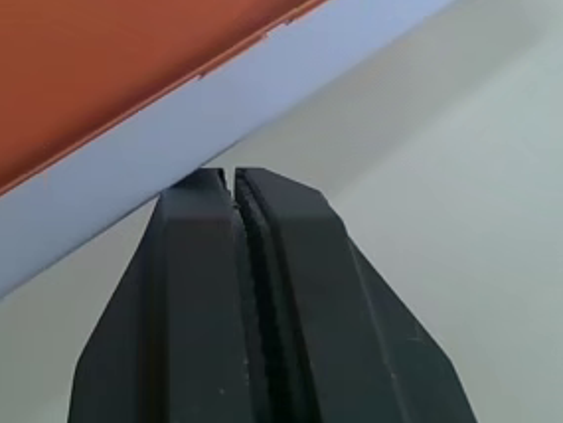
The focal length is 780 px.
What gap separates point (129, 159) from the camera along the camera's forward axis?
89 mm

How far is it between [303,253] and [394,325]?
1.0 centimetres

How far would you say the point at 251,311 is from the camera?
2.97 inches

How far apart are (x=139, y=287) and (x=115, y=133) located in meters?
0.022

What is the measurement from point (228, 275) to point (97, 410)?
1.7 centimetres

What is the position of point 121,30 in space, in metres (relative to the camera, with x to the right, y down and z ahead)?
(-0.020, -0.022, 0.093)

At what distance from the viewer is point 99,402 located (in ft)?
0.209

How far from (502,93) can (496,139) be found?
0.010 metres

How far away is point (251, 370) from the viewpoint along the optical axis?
0.068m

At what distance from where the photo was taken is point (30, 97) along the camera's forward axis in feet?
0.291

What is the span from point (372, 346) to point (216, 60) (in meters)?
0.043

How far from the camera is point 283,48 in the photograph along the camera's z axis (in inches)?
3.82

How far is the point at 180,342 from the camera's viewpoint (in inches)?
2.56

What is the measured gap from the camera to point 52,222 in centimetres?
8.6

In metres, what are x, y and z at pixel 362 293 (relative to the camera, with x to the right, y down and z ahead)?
(0.007, 0.007, 0.073)

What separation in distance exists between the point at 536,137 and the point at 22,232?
4.82 inches

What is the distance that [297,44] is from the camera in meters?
0.098

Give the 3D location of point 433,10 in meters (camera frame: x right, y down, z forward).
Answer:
(0.021, -0.028, 0.109)
